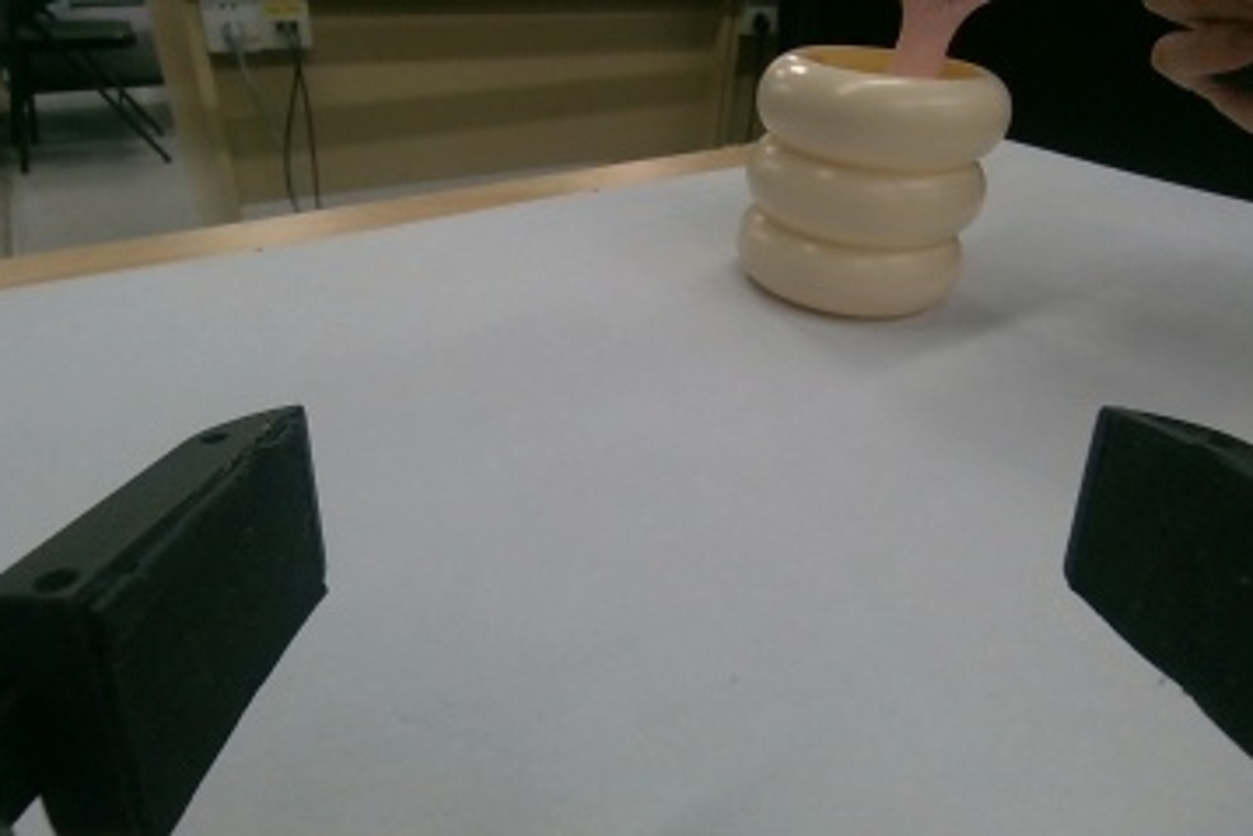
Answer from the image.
Question: Not the length, the width: how wide is the cup? (in inches) A rough figure will do.
Answer: 4

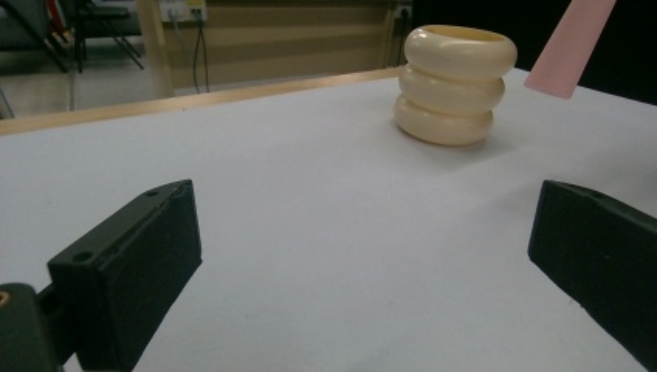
Question: Not the length, the width: how wide is the holder? (in inches) A rough figure will do.
Answer: 4

